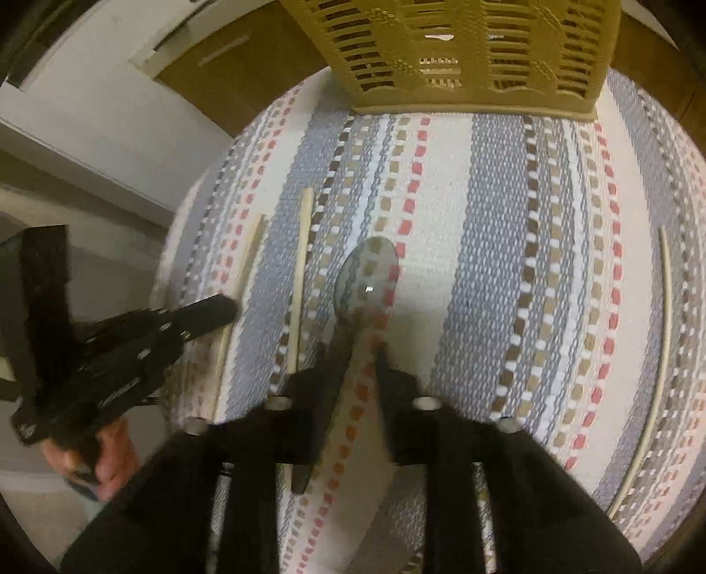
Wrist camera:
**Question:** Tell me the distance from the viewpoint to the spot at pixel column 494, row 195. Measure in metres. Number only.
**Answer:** 0.126

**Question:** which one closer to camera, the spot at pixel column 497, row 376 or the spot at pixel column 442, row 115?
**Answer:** spot at pixel column 497, row 376

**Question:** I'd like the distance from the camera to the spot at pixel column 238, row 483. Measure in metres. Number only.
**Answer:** 0.049

